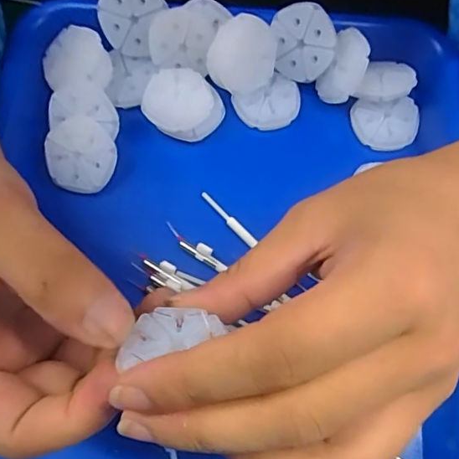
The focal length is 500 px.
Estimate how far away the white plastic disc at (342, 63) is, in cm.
27.9
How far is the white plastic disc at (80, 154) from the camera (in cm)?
26.8
